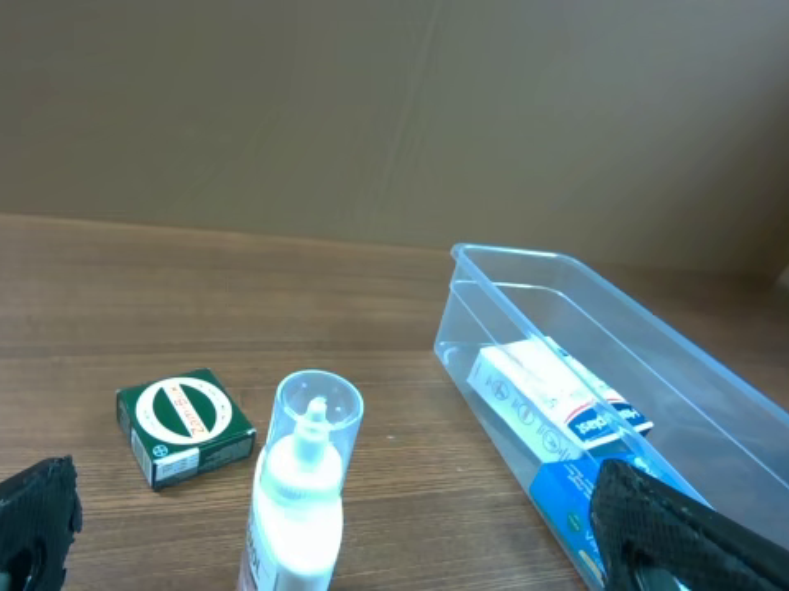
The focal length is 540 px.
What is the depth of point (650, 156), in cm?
70.7
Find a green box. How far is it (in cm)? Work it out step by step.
Pixel: (184, 426)
Endpoints: (131, 442), (234, 405)
Size in the image = sqrt((234 - 131)^2 + (442 - 405)^2) = 109 px
Real size ≈ 6.4 cm
Depth = focal length * real size / size in the image = 540 * 6.4 / 109 = 31.7 cm
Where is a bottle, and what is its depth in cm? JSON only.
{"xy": [295, 527], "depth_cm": 17.9}
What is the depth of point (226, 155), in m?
0.570
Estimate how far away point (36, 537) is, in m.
0.083
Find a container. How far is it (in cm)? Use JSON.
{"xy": [755, 465], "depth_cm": 31.8}
